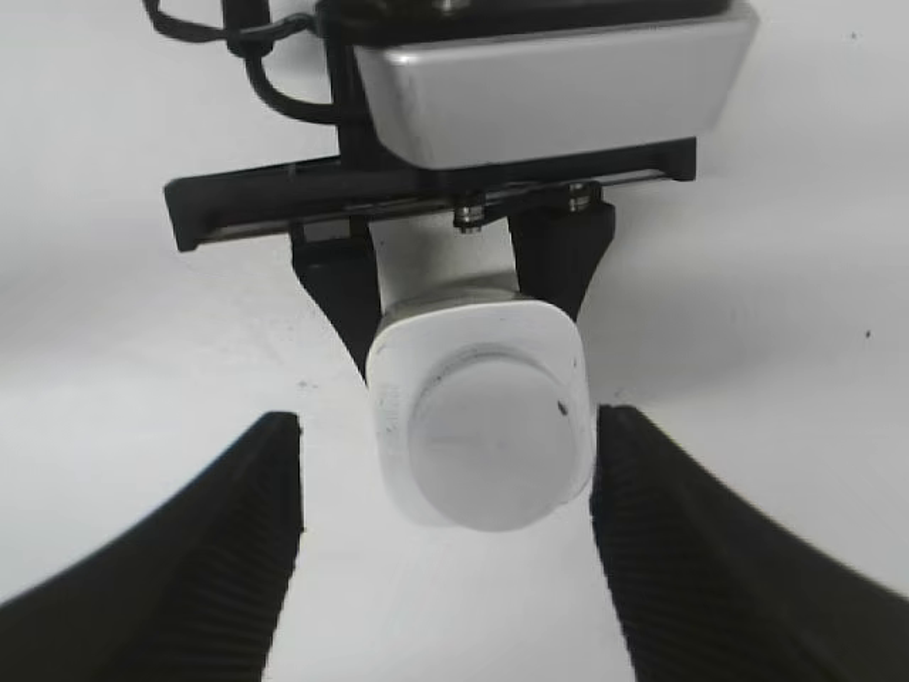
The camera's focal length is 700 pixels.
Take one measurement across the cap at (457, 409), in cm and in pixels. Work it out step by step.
Actual span ≈ 5.4 cm
Opposite edges: (373, 424), (589, 387)
Apparent span = √((589 - 373)² + (424 - 387)²) = 219 px
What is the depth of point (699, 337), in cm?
26.6
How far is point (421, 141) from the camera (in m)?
0.124
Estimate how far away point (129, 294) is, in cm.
27.3
